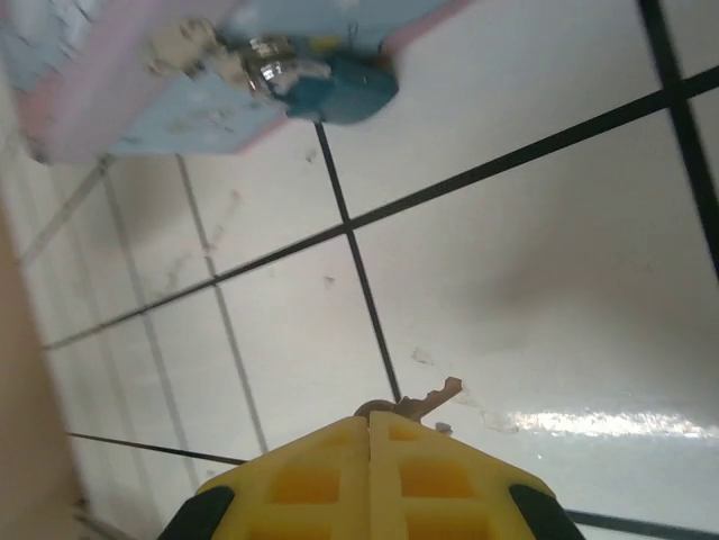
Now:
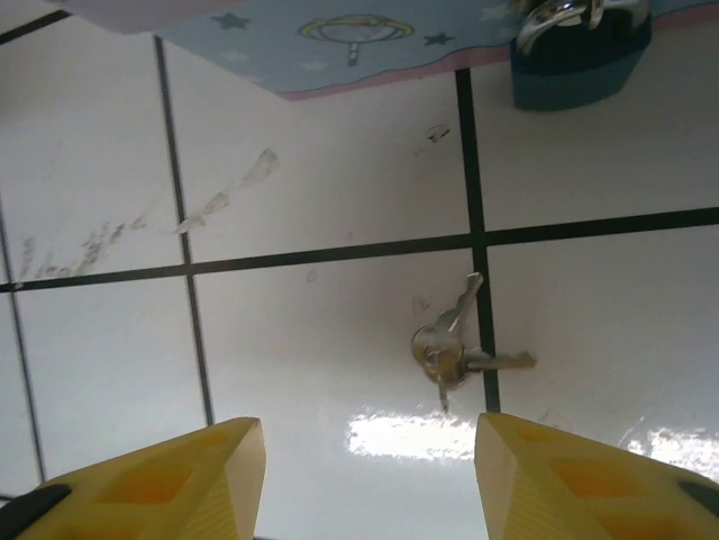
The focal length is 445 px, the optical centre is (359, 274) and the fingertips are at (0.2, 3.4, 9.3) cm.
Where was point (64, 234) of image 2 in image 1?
[158, 270]
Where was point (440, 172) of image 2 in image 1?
[318, 182]
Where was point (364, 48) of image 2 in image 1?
[222, 123]
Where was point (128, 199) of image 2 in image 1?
[180, 240]
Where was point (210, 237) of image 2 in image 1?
[221, 255]
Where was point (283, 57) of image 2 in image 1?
[188, 142]
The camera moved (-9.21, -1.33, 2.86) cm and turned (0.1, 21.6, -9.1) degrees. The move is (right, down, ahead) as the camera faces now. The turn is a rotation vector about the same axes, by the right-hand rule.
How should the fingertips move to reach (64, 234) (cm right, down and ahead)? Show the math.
In image 1: (158, 270)
Lens distortion: small
Without the rotation = (158, 270) rotated by (-0.1, -21.6, 9.1) degrees = (-95, 212)
Parallax in x = -95 - 64 = -159 px
Pixels from centre = -95 - 359 = -454 px
Depth = (focal length * move right - pixels from centre * move ahead) / parallax = (445 * (-9.21) - (-454) * 2.86) / (-159) = (-4098.45 - (-1298.44)) / (-159) = -2800.01 / (-159) = 17.6 cm
Right of the camera = (x - centre x) * depth / focal length = (64 - 359) * 17.6 / 445 = -11.7 cm
Down from the camera = (y - centre y) * depth / focal length = (234 - 274) * 17.6 / 445 = -1.6 cm
From the fingertips = (right, down, depth) - fingertips = (-11.7, -1.6, 17.6) - (0.2, 3.4, 9.3) = (-11.9, -5.0, 8.3) cm
Between the fingers? no
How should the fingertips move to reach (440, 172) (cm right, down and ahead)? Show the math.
In image 1: (318, 182)
Lens distortion: small
Without the rotation = (318, 182) rotated by (-0.1, -21.6, 9.1) degrees = (152, 153)
Parallax in x = 152 - 440 = -288 px
Pixels from centre = 152 - 359 = -207 px
Depth = (focal length * move right - pixels from centre * move ahead) / parallax = (445 * (-9.21) - (-207) * 2.86) / (-288) = (-4098.45 - (-592.02)) / (-288) = -3506.43 / (-288) = 12.2 cm
Right of the camera = (x - centre x) * depth / focal length = (440 - 359) * 12.2 / 445 = 2.2 cm
Down from the camera = (y - centre y) * depth / focal length = (172 - 274) * 12.2 / 445 = -2.8 cm
From the fingertips = (right, down, depth) - fingertips = (2.2, -2.8, 12.2) - (0.2, 3.4, 9.3) = (2.0, -6.2, 2.9) cm
Between the fingers? no
